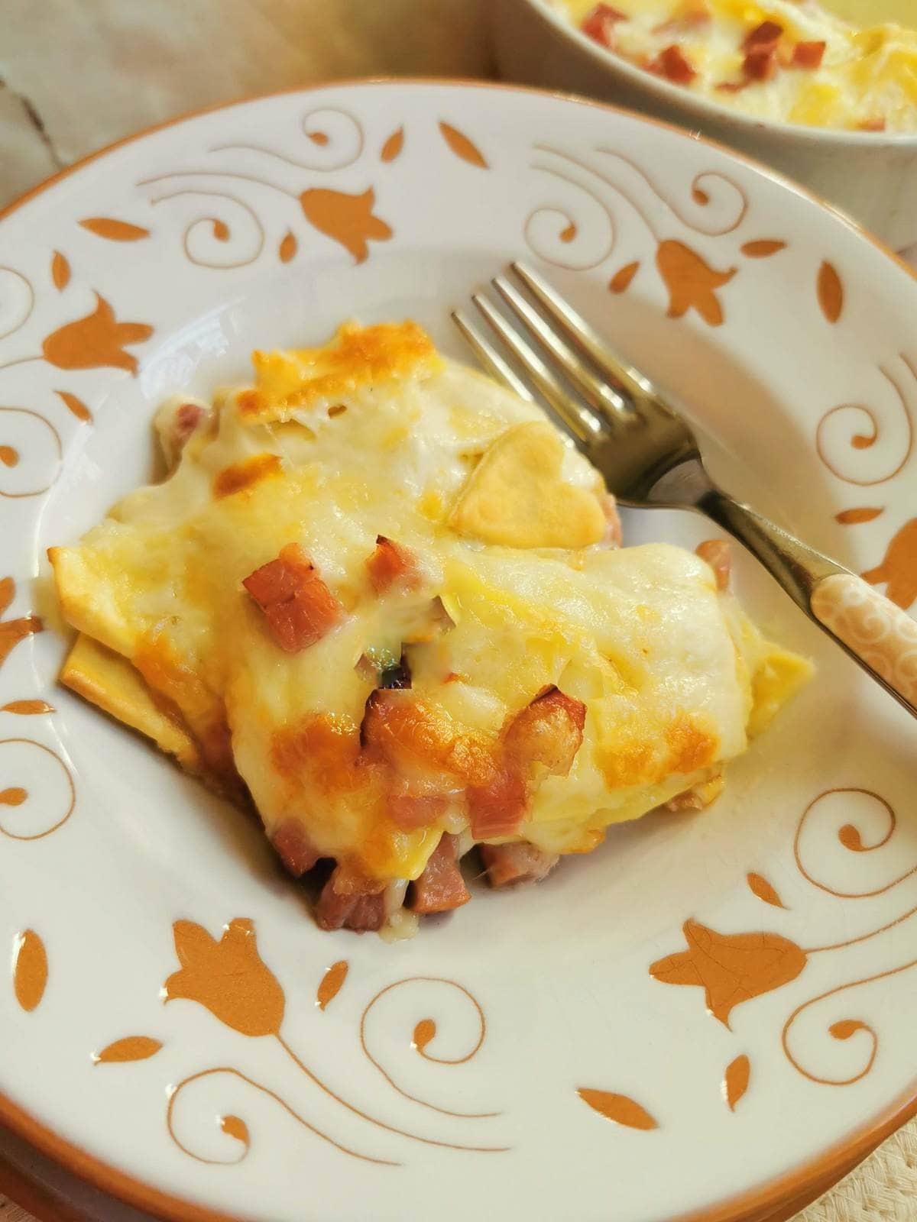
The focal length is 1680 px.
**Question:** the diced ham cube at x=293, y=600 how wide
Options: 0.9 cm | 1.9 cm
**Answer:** 1.9 cm

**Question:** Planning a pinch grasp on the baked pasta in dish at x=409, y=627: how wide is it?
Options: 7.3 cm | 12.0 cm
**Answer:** 12.0 cm

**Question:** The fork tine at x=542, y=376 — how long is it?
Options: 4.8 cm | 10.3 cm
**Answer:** 4.8 cm

